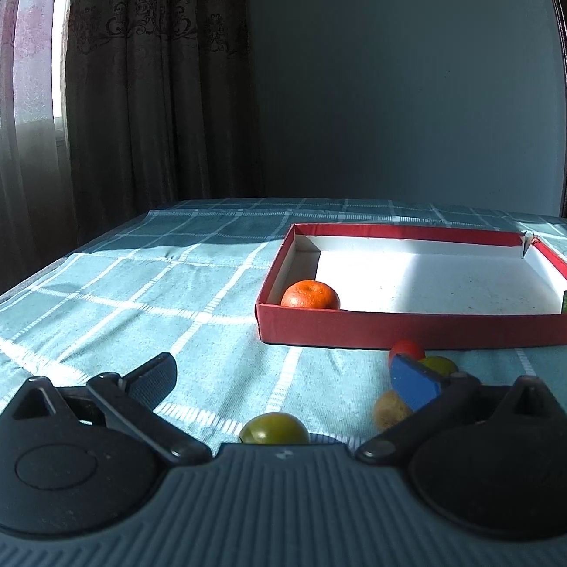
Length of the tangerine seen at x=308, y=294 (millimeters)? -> The estimated length of the tangerine seen at x=308, y=294 is 40 mm.
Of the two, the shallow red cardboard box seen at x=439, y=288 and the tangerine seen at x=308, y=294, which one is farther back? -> Given the shallow red cardboard box seen at x=439, y=288 and the tangerine seen at x=308, y=294, the farther one from the lens is the shallow red cardboard box.
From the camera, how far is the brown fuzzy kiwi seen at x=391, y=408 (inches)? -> The brown fuzzy kiwi seen at x=391, y=408 is at a depth of 5.9 in.
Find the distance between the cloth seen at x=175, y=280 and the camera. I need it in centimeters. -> Seen from the camera, the cloth seen at x=175, y=280 lies at a depth of 34.6 cm.
